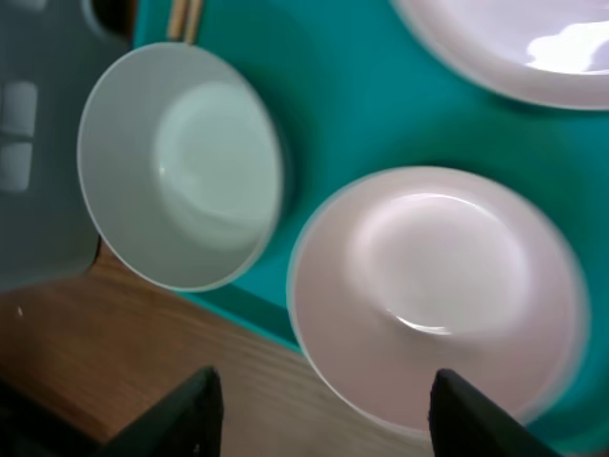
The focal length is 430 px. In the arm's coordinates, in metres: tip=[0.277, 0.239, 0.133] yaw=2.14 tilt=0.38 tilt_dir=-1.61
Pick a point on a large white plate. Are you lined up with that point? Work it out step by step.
Large white plate: at (435, 277)
Spot straight below the gripper: (405, 253)
Gap right in the image ≈ 0.015 m
Gap up in the image ≈ -0.012 m
Image right, in the arm's axes = (cos(yaw), sin(yaw)) = (cos(2.14), sin(2.14)) = (-0.539, 0.842)
Image up, in the arm's axes = (-sin(yaw), cos(yaw)) = (-0.842, -0.539)
Move = gap right * image right + gap up * image up = 0.015 * (-0.539, 0.842) + (-0.012) * (-0.842, -0.539) = (0.002, 0.019) m
Goal = tip + move = (0.277, 0.239) + (0.002, 0.019) = (0.279, 0.258) m
Length of the move = sqrt(0.002^2 + 0.019^2) = 0.019 m
Lined up (within 0.02 m)? 0.019 < 0.02, so yes
